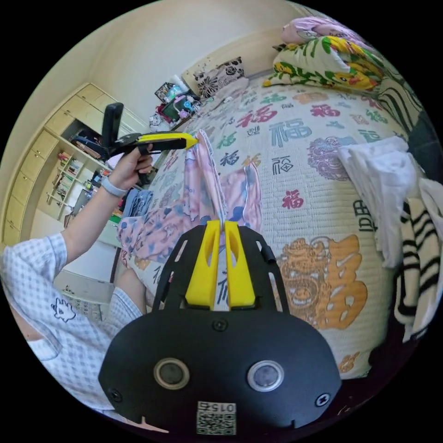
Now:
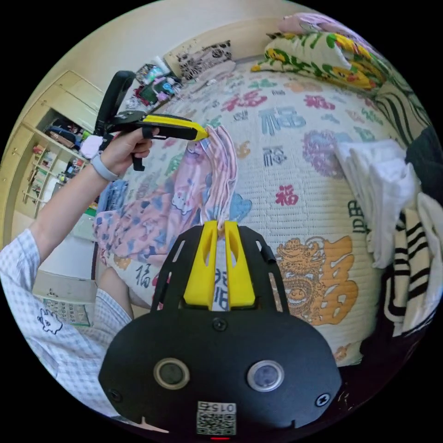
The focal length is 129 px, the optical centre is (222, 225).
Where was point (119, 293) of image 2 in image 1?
[136, 292]
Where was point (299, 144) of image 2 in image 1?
[305, 152]
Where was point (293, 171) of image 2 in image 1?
[299, 177]
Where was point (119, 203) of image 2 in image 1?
[144, 210]
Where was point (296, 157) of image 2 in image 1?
[302, 164]
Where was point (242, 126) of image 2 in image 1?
[254, 140]
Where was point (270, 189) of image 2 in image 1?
[278, 194]
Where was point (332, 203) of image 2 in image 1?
[337, 204]
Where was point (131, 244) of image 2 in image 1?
[152, 246]
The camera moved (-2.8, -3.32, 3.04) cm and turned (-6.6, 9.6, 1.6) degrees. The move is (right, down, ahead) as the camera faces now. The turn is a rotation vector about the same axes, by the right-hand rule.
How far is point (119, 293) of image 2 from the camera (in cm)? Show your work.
In image 1: (136, 292)
Lens distortion: too large to triangulate
Estimated depth: about 49.7 cm
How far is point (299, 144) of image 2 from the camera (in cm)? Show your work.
In image 1: (305, 152)
Lens distortion: too large to triangulate
Estimated depth: about 29.3 cm
